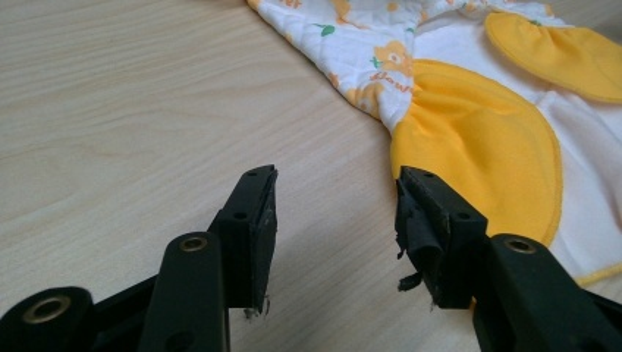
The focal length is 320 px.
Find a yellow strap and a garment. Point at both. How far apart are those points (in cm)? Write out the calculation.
Yellow strap: pixel (474, 135), depth ≈ 15.2 cm
Garment: pixel (486, 82), depth ≈ 18.1 cm
Gap in the image plane ≈ 4.0 cm
Depth gap = 18.1 - 15.2 = 2.9 cm
Straight-line distance = √(gap in the image plane² + depth gap²) = √(4.0² + 2.9²) = 4.9 cm
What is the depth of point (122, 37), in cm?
17.4
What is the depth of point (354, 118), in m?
0.163
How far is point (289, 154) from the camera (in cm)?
14.5
